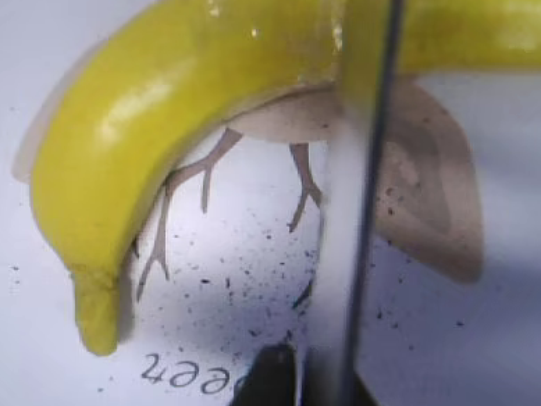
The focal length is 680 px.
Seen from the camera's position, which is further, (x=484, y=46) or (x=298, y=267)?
(x=298, y=267)

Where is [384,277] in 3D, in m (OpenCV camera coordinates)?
(0.034, 0.022, 0.202)

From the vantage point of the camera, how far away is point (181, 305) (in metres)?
0.204

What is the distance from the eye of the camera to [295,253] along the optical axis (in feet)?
0.662

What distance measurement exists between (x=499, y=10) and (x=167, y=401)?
0.143 metres

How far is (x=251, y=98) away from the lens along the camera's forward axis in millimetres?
174

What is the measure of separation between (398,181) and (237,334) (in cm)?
6.6

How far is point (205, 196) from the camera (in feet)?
0.661

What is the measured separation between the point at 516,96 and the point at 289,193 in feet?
0.234

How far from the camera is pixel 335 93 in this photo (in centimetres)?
19.2

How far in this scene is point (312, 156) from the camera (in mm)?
200

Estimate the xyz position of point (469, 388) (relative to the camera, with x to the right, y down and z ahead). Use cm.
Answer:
(6.0, 5.6, 20.4)

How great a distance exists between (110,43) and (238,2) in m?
0.033

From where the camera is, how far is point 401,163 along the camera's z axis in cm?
19.9

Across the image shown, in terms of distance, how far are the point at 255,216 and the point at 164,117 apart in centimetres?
4.5

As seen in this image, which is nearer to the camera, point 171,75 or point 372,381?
point 171,75

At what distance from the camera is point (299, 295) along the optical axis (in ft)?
0.665

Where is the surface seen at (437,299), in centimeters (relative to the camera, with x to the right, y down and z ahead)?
(5.0, 2.9, 20.2)

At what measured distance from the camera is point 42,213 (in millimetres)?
180

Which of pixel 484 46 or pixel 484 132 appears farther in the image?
pixel 484 132
